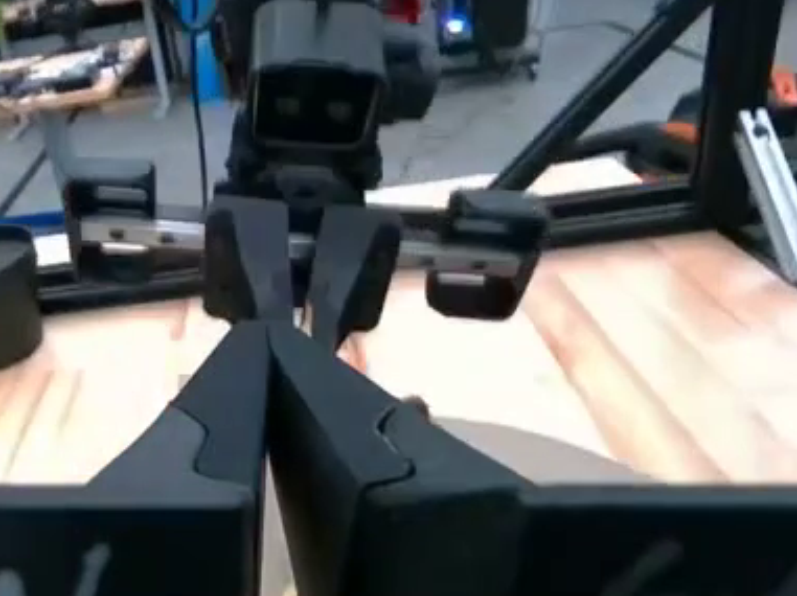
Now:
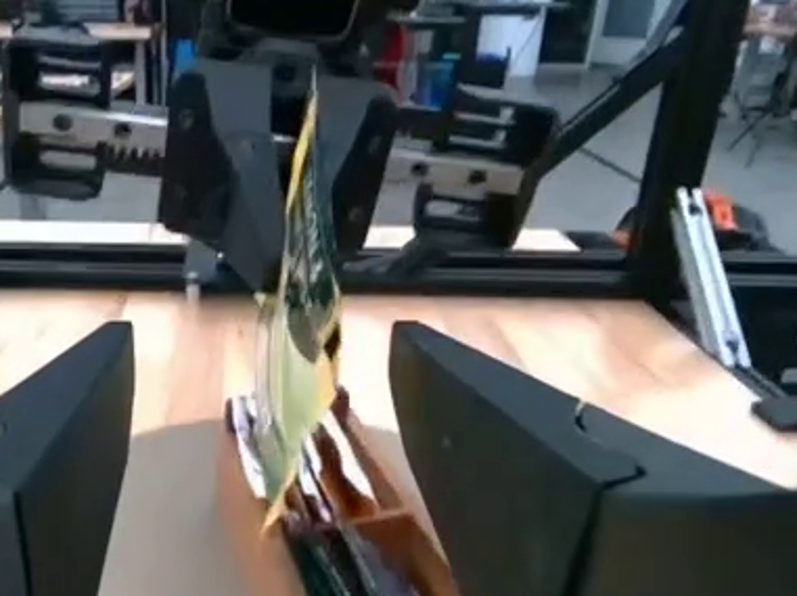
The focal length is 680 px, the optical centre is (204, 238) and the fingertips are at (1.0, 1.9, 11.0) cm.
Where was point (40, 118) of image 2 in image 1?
[98, 231]
